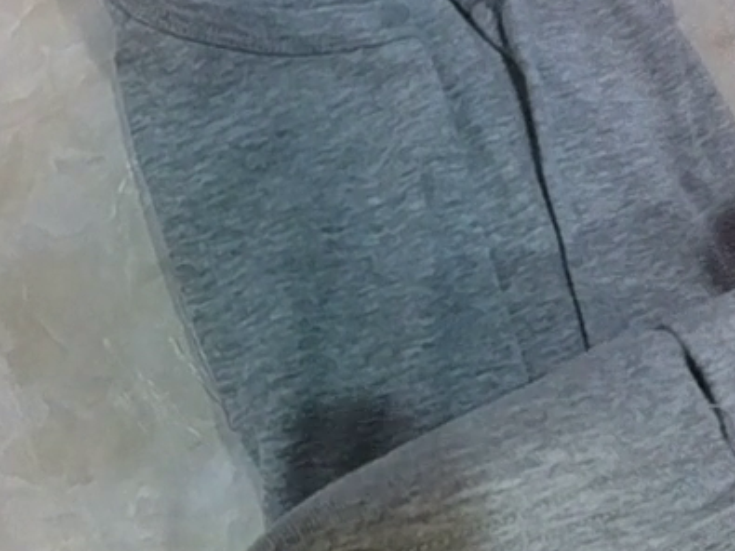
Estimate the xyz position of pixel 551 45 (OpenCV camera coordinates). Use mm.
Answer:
(69, -84, 218)

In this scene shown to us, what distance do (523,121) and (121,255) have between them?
14.2 centimetres

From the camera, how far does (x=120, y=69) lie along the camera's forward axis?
0.199 meters

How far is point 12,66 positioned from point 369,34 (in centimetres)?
13.2

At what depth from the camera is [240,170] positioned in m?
0.199

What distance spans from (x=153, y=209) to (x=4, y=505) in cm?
11.3

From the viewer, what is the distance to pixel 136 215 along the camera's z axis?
0.643 ft

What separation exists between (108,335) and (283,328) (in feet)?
0.188

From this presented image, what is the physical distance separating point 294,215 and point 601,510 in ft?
0.403

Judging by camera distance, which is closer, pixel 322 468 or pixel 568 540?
pixel 568 540

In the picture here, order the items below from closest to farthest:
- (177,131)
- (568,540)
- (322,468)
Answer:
(568,540), (322,468), (177,131)

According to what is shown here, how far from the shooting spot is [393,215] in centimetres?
19.6

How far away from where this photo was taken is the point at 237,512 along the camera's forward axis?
18.5 cm

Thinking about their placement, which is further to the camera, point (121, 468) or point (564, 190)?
point (564, 190)

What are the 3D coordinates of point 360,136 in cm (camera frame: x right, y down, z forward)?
(-0.2, -4.5, 20.4)

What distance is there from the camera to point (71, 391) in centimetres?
18.5

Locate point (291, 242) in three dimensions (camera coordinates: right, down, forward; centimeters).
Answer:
(-2.3, -1.0, 19.2)

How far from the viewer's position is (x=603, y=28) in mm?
220

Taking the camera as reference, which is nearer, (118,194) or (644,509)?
(644,509)

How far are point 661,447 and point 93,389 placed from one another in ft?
0.536

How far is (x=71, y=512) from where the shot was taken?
0.179m

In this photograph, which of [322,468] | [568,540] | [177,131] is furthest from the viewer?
[177,131]

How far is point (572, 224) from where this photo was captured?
0.204m
